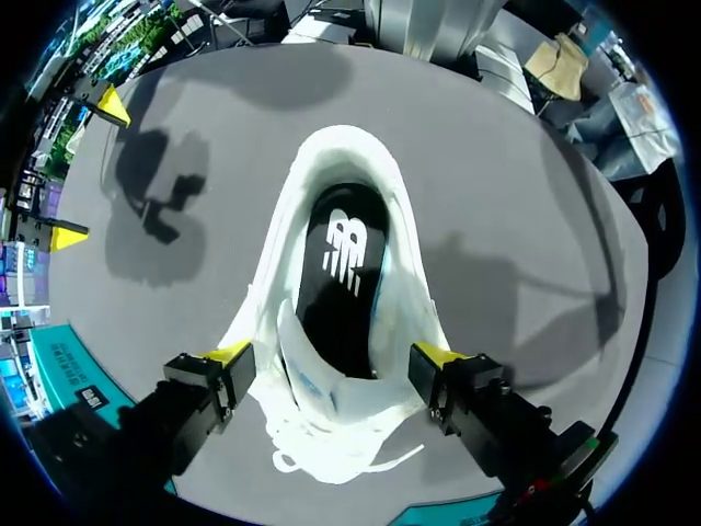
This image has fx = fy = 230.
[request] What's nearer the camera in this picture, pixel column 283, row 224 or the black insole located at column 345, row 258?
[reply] pixel column 283, row 224
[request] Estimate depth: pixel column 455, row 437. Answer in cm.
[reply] 19.0 centimetres
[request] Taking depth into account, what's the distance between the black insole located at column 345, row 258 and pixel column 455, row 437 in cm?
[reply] 24.9 centimetres
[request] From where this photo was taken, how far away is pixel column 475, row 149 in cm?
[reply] 20.5 centimetres
